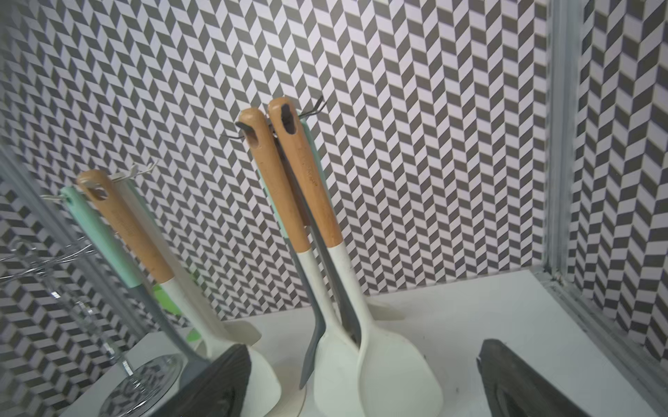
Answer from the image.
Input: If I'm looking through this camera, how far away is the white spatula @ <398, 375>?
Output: 26.2 cm
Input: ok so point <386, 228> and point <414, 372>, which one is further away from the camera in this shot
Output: point <386, 228>
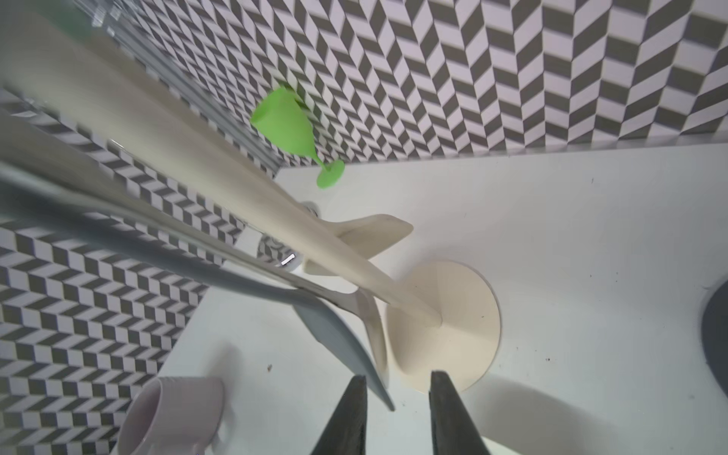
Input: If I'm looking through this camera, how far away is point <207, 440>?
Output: 36.4 cm
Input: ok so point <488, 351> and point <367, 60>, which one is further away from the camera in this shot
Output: point <367, 60>
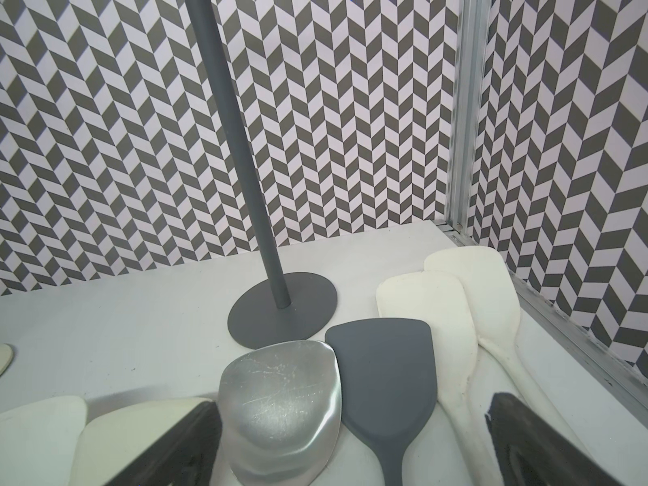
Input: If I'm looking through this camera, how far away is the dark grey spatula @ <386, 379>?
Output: 19.3 cm
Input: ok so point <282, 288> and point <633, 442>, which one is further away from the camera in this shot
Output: point <282, 288>
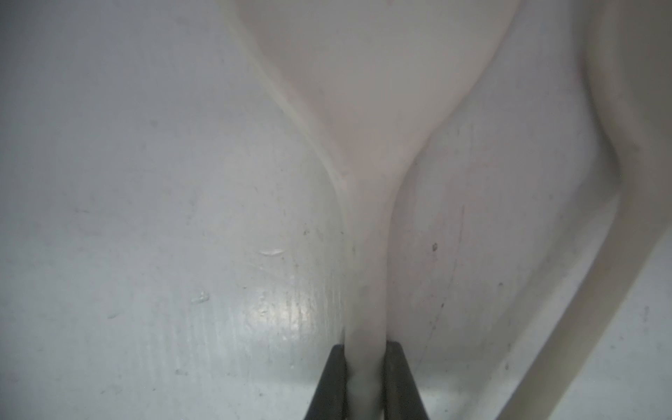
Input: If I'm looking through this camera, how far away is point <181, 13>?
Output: 8.0 cm
